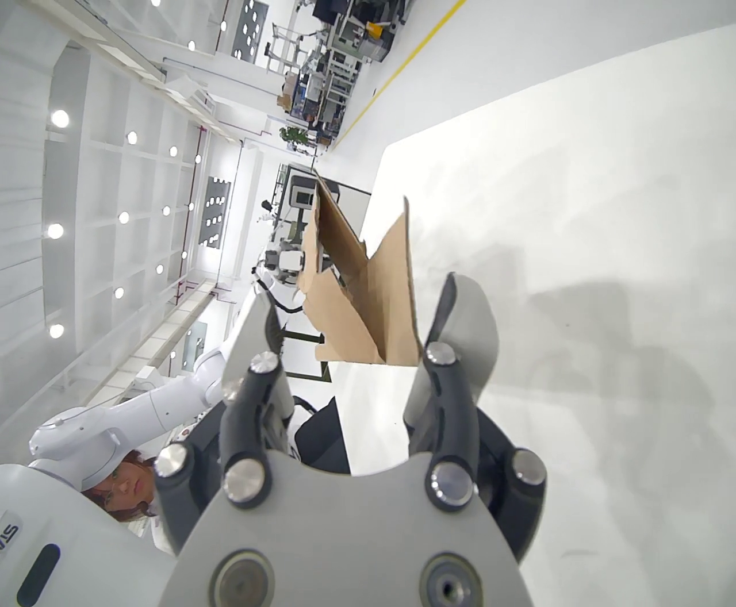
From where the camera sits, does pixel (89, 21) lie nearer than pixel (185, 179)? Answer in JSON. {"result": true}
From where the camera sits, does pixel (293, 510) lie nearer than pixel (149, 35)? Answer in JSON. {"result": true}
From where the camera sits, does pixel (186, 314) lie nearer than pixel (391, 129)? Answer in JSON. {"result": false}
